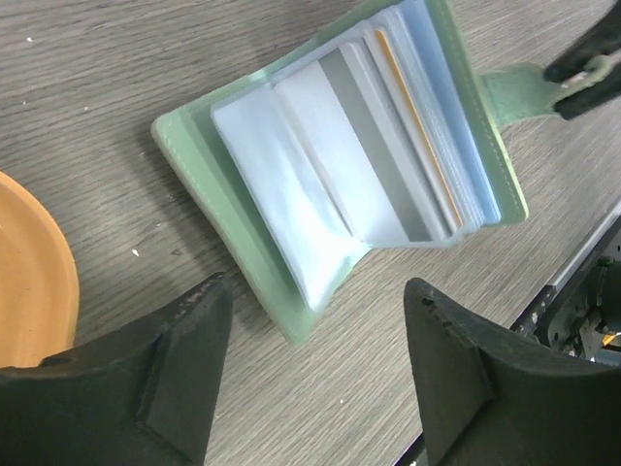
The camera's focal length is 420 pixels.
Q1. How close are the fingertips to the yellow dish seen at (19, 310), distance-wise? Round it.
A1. My estimate: 9 centimetres.

